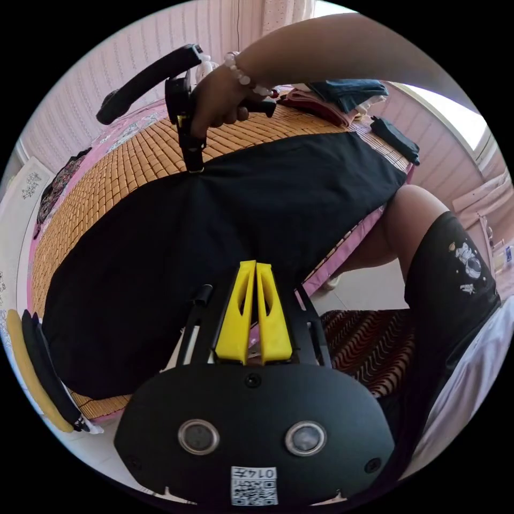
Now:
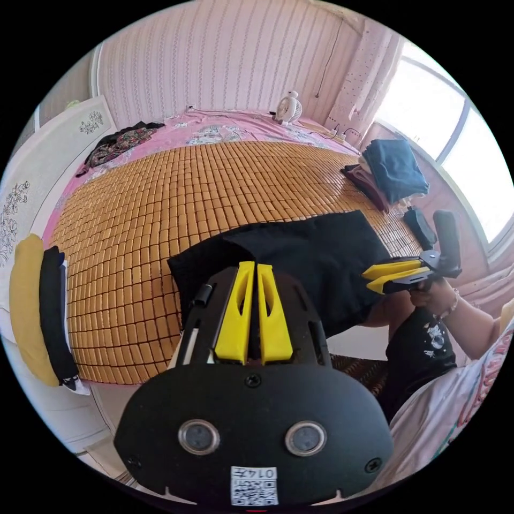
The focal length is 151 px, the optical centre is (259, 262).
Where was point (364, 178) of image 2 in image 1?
[304, 97]
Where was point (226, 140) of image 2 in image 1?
[142, 128]
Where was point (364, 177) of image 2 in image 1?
[303, 96]
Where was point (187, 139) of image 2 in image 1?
[107, 148]
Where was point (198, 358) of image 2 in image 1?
on the gripper
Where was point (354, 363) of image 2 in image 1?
[367, 318]
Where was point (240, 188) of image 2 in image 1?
[149, 163]
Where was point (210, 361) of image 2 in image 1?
on the gripper
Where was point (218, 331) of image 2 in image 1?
on the gripper
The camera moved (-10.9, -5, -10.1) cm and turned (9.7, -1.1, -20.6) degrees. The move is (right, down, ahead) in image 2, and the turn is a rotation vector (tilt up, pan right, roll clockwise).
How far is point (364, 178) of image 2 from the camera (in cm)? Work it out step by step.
In image 1: (304, 97)
Lens distortion: too large to triangulate
Estimated depth: about 46.8 cm
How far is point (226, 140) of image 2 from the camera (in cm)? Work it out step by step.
In image 1: (142, 128)
Lens distortion: too large to triangulate
Estimated depth: about 56.6 cm
